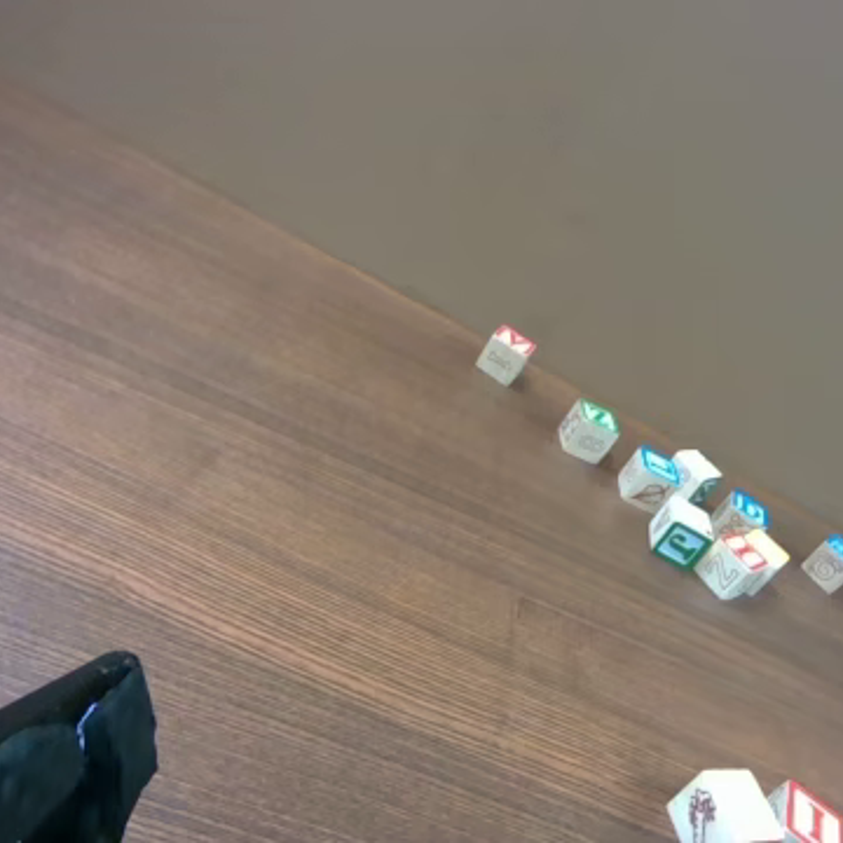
**Of the two upright gridlines in a rule-of-thirds overlay, which one, left or right, is closer to the cream cube @ (x=834, y=563)?
A: right
B: left**
A

**If the cream cube @ (x=834, y=563) were moved slightly rightward in the frame, would it get farther from the blue-faced cube @ (x=677, y=525) in the image?
A: yes
B: no**
A

**Rotating the picture 90 degrees counterclockwise, which would sit farther left, the cream cube @ (x=834, y=563) or the white digit cube @ (x=588, y=425)?
A: the cream cube
B: the white digit cube**
B

**Using clock directions with 12 straight ahead, is the white digit cube @ (x=588, y=425) nearer 9 o'clock or 3 o'clock for someone in front of the camera facing it?
A: 3 o'clock
B: 9 o'clock**
B

